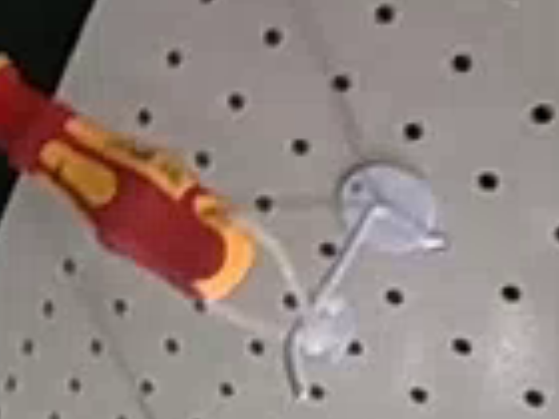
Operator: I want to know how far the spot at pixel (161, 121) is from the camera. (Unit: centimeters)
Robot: Close to 33.5cm.
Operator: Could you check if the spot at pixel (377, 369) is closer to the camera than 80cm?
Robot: Yes
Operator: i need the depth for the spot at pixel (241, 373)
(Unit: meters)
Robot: Estimated at 0.370m.
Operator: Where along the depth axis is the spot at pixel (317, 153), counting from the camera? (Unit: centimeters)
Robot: I'd say 31.7cm.
